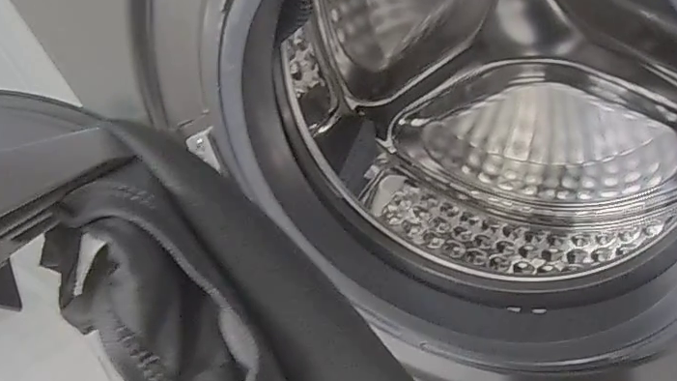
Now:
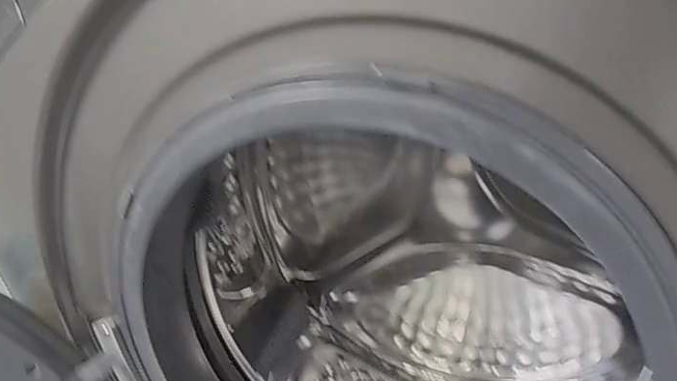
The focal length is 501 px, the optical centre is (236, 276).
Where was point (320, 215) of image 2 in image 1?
[382, 43]
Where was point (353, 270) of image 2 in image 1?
[420, 94]
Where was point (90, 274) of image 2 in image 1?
[180, 91]
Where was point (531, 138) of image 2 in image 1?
out of view
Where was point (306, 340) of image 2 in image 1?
[376, 170]
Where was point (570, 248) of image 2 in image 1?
[631, 60]
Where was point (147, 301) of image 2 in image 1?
[246, 98]
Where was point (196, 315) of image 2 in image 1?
[285, 122]
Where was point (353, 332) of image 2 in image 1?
[421, 160]
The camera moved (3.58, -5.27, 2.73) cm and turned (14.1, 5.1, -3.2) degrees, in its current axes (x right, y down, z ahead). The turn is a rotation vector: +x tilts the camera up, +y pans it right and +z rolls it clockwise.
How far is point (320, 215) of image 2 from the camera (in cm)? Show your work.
In image 1: (382, 43)
Lens distortion: too large to triangulate
Estimated depth ≈ 57.8 cm
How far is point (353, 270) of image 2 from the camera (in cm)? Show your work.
In image 1: (420, 94)
Lens distortion: too large to triangulate
Estimated depth ≈ 58.2 cm
